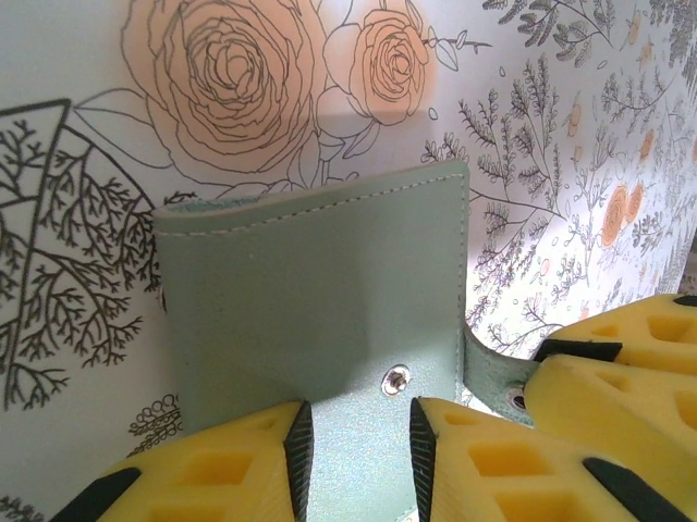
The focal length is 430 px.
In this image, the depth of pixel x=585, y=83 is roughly 7 in.
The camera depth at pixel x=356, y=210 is 3 in.
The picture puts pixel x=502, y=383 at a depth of 4 in.
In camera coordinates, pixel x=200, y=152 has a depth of 3 in.
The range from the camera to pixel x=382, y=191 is 4 in.
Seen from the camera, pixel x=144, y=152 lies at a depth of 3 in.
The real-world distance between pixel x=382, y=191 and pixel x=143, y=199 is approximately 2 in.
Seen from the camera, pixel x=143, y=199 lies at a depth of 3 in.
